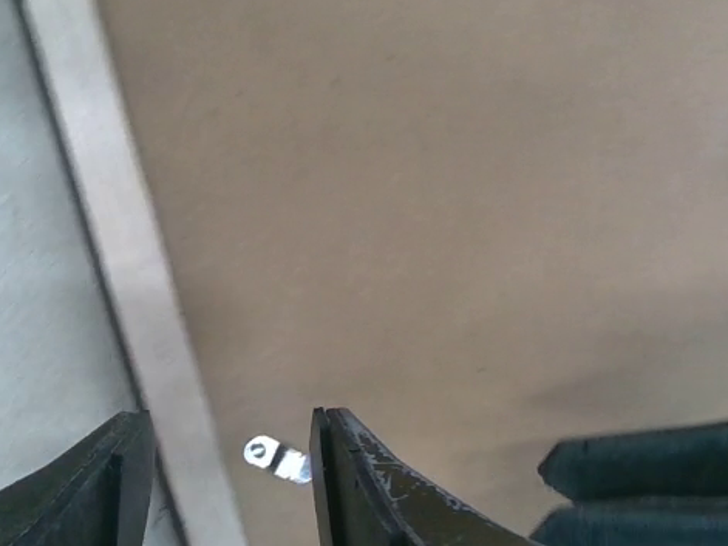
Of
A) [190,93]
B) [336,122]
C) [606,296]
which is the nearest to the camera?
[190,93]

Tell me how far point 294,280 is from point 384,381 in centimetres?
4.6

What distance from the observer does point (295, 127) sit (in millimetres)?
196

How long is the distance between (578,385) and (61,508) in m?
0.216

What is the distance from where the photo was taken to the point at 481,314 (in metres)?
0.233

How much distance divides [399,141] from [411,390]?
0.264 feet

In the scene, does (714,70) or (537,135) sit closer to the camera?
(537,135)

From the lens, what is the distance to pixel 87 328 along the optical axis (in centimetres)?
16.7

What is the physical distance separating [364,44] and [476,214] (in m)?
0.067

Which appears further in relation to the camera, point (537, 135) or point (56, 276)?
point (537, 135)

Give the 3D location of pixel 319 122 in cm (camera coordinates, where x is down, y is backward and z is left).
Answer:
(-4.4, -20.0, 1.4)

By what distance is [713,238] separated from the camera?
0.972ft

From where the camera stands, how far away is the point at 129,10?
170 millimetres

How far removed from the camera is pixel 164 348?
0.179 metres

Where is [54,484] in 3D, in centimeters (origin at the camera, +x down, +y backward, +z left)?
(3.1, -8.9, 4.5)

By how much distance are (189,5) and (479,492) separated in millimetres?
185

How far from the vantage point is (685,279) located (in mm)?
290

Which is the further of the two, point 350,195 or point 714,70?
point 714,70

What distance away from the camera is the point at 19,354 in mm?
159

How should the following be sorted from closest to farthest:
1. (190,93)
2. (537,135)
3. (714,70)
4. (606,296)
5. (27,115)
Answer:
(27,115), (190,93), (537,135), (606,296), (714,70)

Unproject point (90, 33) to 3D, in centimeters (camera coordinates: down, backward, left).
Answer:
(-6.1, -16.4, 7.0)

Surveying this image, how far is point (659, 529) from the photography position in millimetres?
144

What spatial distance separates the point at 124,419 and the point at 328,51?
12.6cm
